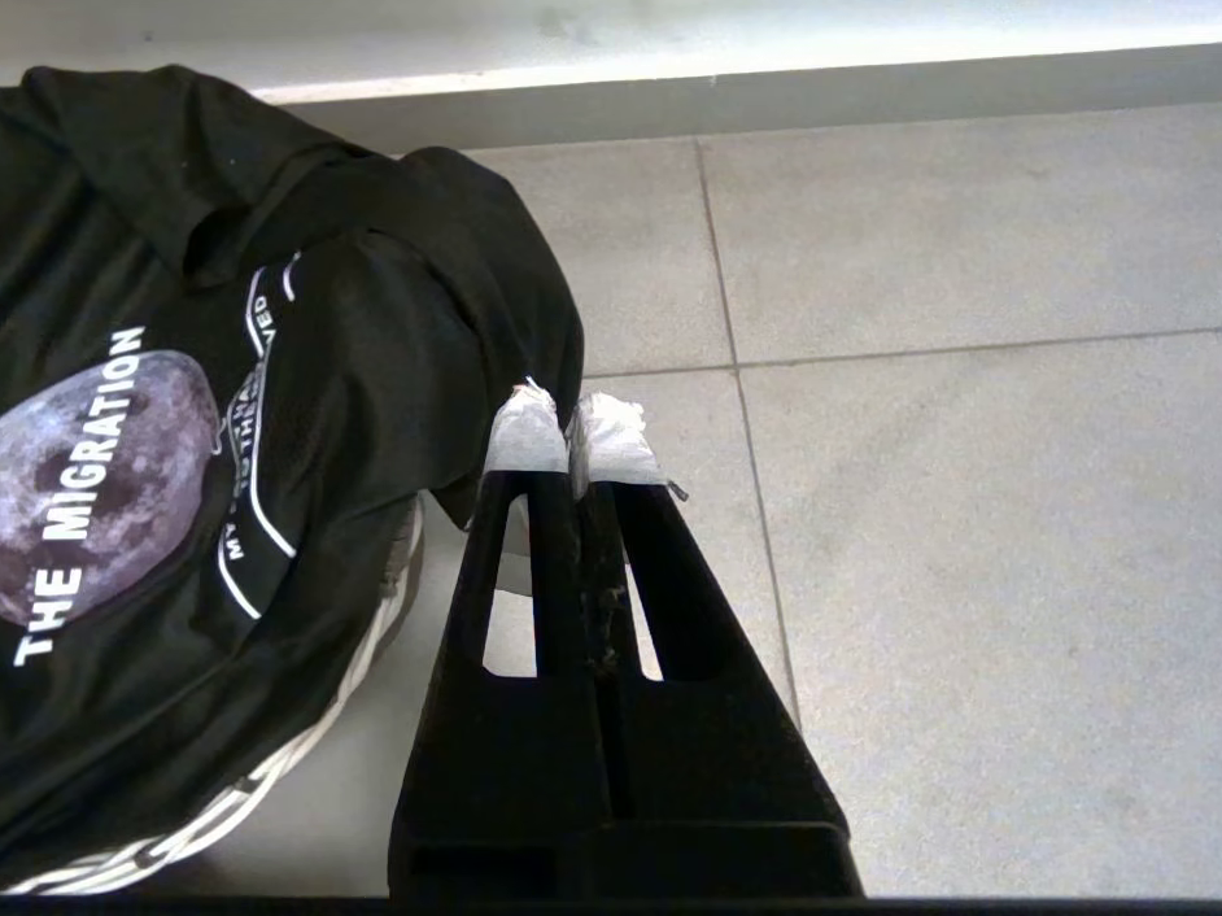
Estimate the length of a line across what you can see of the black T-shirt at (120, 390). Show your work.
True span ≈ 31.2 cm
Endpoints: (120, 74), (120, 841)
Apparent span = 841 - 74 = 767 px
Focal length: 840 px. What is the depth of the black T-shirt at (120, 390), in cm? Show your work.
Depth = focal length * true span / apparent span = 840 * 31.2 / 767 = 34.2 cm
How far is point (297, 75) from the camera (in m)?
0.670
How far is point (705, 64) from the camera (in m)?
0.688
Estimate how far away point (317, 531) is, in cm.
26.6
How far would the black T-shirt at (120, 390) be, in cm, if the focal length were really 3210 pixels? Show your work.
Depth = focal length * true span / apparent span = 3210 * 31.2 / 767 = 130.6 cm
